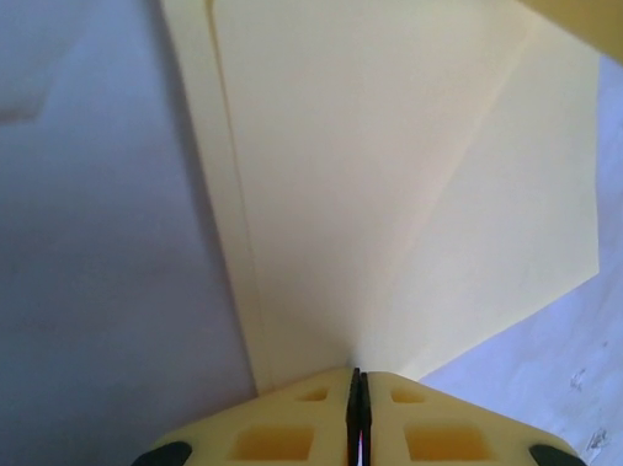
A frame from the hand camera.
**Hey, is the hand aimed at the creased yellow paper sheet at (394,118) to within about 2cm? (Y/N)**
N

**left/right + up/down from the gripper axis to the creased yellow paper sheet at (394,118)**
0.6cm right and 5.1cm up

